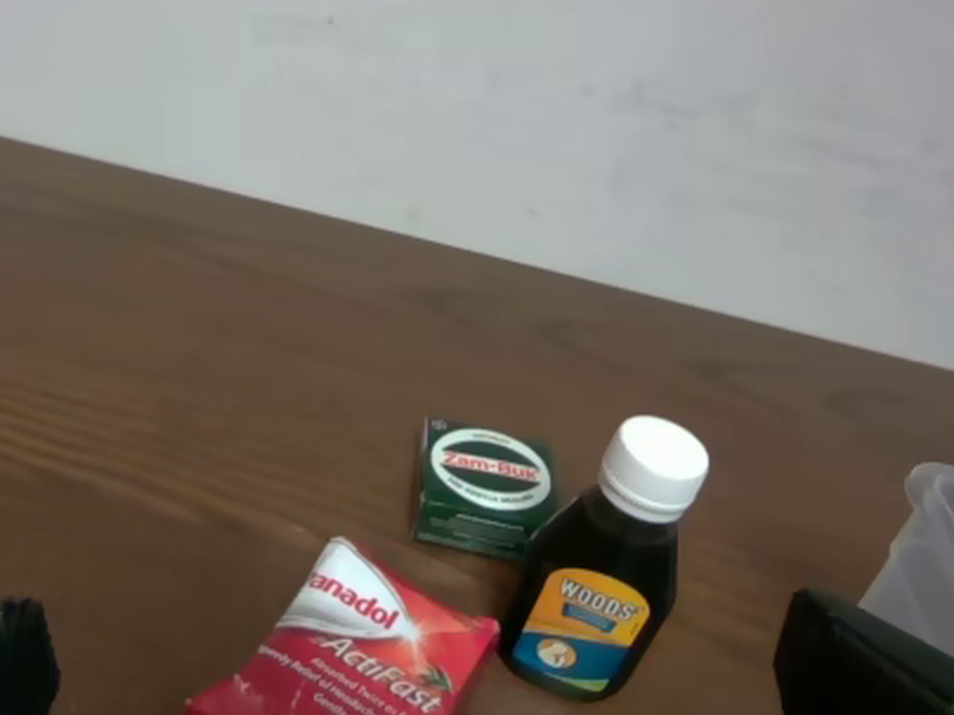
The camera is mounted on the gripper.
**Question:** When the white cap @ (x=652, y=477) is moved to the small green box @ (x=489, y=494), does it go right or left in the photo?
**Answer:** left

**Question:** Quick check: is the white cap @ (x=652, y=477) too wide for fingers that open to 1 cm? Answer yes or no.
**Answer:** Yes.

**Question:** If the white cap @ (x=652, y=477) were pushed to the small green box @ (x=489, y=494), would it move closer to the viewer or farther from the viewer?
**Answer:** farther

